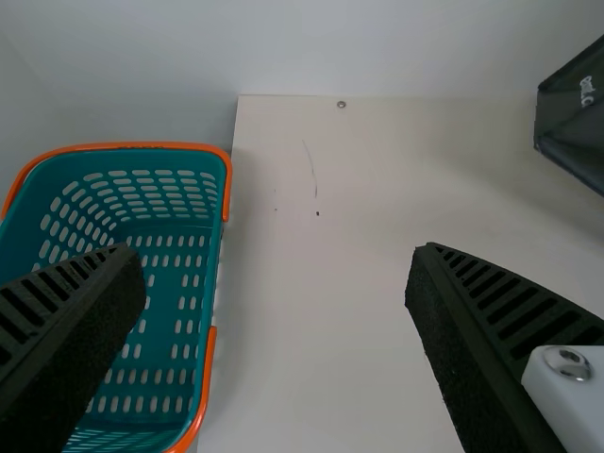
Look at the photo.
Judging from the image, how far is the point at 188,156 from the point at 60,104? Use millimeters. Digits only. Answer: 304
I'm wondering how far the point at 127,363 is from the teal basket seen at 193,282. Use millimeters. Digits only. Answer: 149
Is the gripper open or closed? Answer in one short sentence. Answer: The gripper is open.
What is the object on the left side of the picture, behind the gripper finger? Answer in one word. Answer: Basket
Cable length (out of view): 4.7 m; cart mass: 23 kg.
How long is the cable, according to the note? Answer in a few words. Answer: 4.7 m
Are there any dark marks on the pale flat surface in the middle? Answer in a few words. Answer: Yes, a few small ones.
